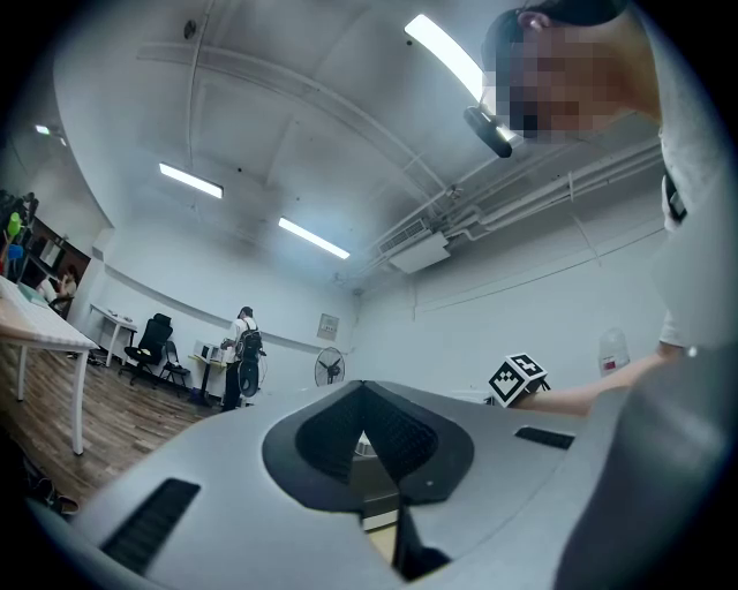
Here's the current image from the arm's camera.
(1) distance from camera to point (218, 278)? No need to be exact. Don't use digits.
Solution: Two hundred seventy-four centimetres.
(2) distance from camera to point (383, 349)? No need to be exact. Don't use digits.
Solution: Three hundred twenty-seven centimetres.
(3) distance from camera to point (309, 294)? No need to be exact. Don't use digits.
Solution: Three hundred eighty-six centimetres.
(4) distance from camera to point (216, 246)? No need to be exact. Don't use digits.
Solution: Two hundred seventy-nine centimetres.
(5) distance from camera to point (215, 232)? No need to be exact. Don't use digits.
Solution: Two hundred eighty centimetres.
(6) distance from camera to point (481, 314)? No need to be exact. Don't use digits.
Solution: Two hundred six centimetres.
(7) How much distance separates the camera from point (388, 217)? No need to be exact. Don't use digits.
Solution: Two hundred seventy-eight centimetres.
